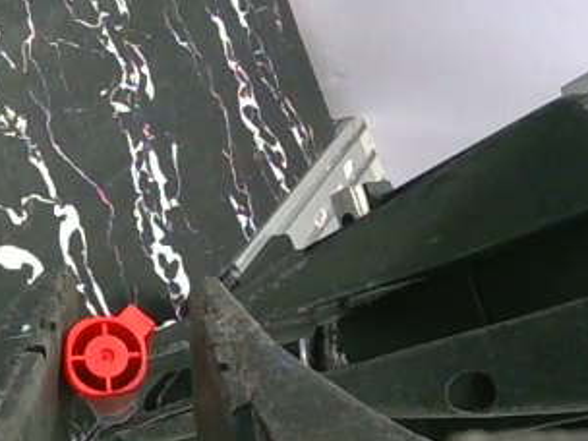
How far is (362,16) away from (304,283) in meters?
0.561

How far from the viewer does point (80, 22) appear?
46.6 centimetres

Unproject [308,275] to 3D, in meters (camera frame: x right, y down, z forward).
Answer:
(0.002, 0.012, 0.188)

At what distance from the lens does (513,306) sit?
0.186 metres

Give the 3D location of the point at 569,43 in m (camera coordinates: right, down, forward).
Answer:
(0.205, -0.135, 0.675)

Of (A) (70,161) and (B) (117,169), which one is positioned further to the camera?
(B) (117,169)

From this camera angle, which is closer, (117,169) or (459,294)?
(459,294)

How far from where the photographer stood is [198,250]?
54.3 cm

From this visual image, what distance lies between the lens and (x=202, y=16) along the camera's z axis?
1.901ft

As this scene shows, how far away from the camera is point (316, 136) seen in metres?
0.712

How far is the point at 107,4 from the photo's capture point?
0.489m

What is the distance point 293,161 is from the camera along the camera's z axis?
67.8 cm

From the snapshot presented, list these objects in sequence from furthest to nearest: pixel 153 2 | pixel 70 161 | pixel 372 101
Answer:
pixel 372 101 → pixel 153 2 → pixel 70 161

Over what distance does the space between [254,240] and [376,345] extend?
1.346 ft

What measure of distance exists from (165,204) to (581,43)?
1.162 ft

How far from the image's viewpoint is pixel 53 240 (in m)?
0.428

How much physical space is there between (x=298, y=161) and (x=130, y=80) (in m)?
0.216

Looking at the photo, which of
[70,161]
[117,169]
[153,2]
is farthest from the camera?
[153,2]

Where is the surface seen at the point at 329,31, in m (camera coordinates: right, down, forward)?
(0.028, -0.161, 0.725)

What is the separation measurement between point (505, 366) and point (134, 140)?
360mm

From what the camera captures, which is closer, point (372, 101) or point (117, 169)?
point (117, 169)

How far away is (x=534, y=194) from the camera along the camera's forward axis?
175 millimetres

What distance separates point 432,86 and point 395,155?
0.077 m
